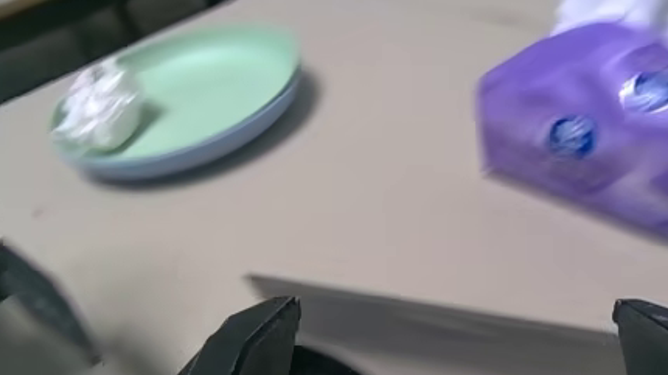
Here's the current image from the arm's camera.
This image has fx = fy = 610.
Cropping away the half of the image with the tissue, which half would be kept, left or right?
[A] left
[B] right
Answer:
[B] right
Which side, left or right, should the arm veer to deliberately nudge the tissue?
[A] left
[B] right
Answer:
[A] left
